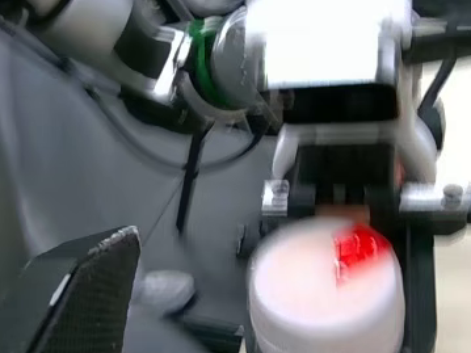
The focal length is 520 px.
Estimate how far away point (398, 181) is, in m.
0.191
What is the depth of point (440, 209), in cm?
17.2
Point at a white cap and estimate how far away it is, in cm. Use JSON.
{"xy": [327, 332], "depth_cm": 12.3}
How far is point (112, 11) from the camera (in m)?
0.328
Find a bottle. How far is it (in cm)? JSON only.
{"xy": [327, 299], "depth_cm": 12.7}
